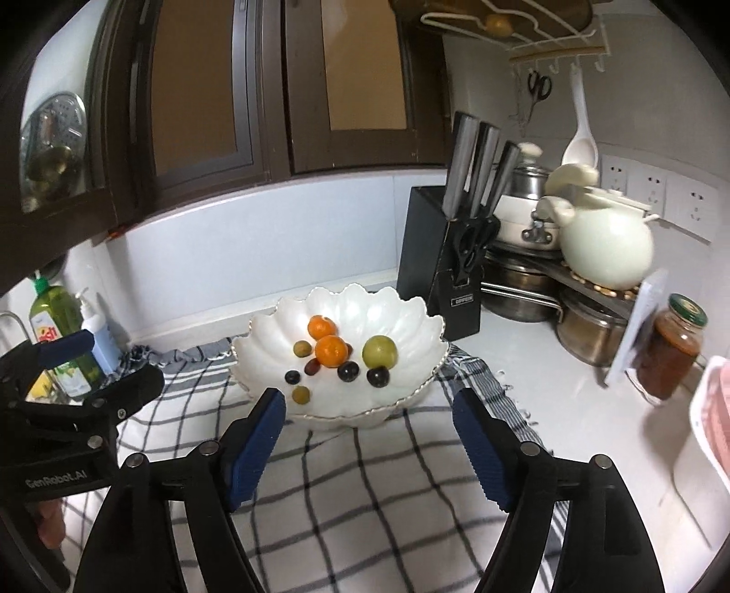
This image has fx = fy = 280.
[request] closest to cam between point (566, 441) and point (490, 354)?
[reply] point (566, 441)
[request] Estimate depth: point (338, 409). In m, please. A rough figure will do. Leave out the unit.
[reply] 0.33
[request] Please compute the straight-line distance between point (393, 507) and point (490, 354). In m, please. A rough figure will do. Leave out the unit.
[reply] 0.28
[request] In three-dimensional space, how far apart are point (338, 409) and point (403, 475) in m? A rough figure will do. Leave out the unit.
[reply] 0.12
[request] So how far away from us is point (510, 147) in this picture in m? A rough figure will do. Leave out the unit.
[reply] 0.26
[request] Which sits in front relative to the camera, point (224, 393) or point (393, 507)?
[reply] point (393, 507)
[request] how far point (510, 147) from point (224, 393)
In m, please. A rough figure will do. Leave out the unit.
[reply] 0.51
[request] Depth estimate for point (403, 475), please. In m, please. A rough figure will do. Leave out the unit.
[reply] 0.25
